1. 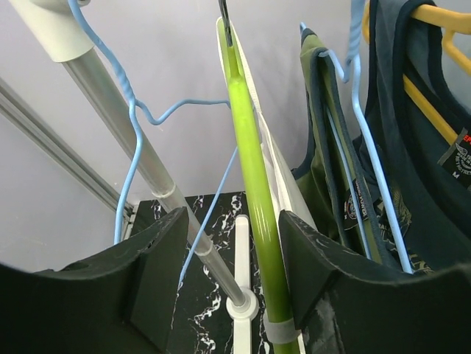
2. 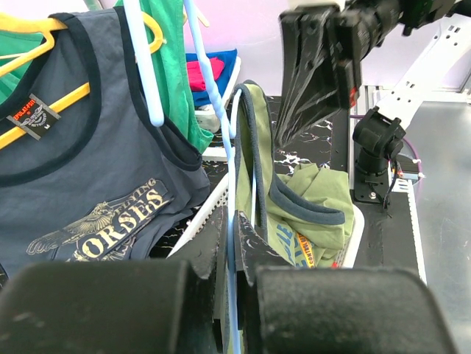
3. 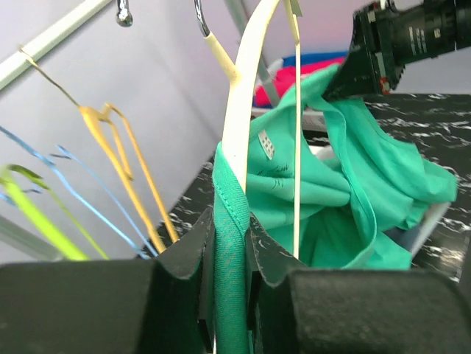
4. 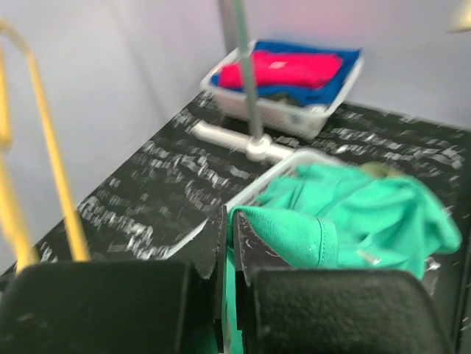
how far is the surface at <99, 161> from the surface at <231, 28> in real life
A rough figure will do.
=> Going straight from the surface at <231, 28> to the surface at <99, 161> covers 56 cm.
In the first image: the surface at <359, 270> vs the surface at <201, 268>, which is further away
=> Comparing the surface at <201, 268> and the surface at <359, 270>, the more distant object is the surface at <201, 268>.
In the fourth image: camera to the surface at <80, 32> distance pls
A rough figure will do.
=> The distance between the lens and the surface at <80, 32> is 54 cm.
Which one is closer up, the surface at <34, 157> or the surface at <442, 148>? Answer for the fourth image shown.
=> Comparing the surface at <34, 157> and the surface at <442, 148>, the smaller distance from the camera belongs to the surface at <34, 157>.
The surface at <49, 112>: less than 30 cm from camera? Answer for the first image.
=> nope
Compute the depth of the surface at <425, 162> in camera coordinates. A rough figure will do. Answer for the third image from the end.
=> The camera's distance to the surface at <425, 162> comes out to 65 cm.
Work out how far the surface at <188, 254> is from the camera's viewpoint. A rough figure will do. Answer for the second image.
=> The z-distance from the camera to the surface at <188, 254> is 9 cm.
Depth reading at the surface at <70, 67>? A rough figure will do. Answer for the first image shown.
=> The camera sees the surface at <70, 67> at a depth of 16 cm.
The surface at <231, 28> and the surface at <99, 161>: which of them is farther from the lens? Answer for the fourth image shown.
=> Depth comparison of the surface at <231, 28> and the surface at <99, 161>: the farther is the surface at <231, 28>.
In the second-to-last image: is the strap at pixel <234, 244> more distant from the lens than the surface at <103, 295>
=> yep
